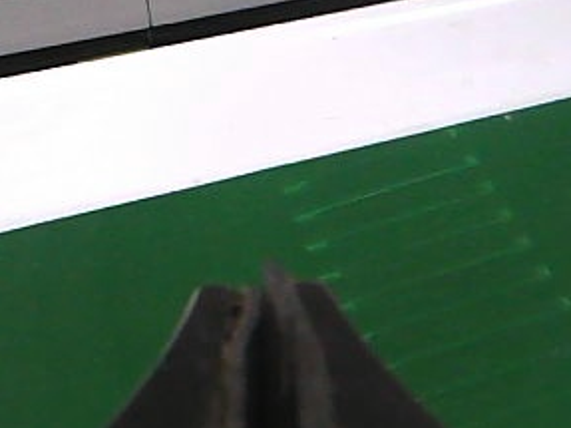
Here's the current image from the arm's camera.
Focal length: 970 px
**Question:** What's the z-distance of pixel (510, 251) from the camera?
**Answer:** around 36.6 centimetres

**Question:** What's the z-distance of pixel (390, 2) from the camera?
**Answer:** around 60.5 centimetres

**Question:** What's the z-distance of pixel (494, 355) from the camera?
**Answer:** around 33.6 centimetres

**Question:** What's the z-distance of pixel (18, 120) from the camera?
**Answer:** around 52.6 centimetres

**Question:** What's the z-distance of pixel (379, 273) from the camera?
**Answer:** around 36.1 centimetres

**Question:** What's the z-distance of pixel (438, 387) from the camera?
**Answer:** around 32.8 centimetres

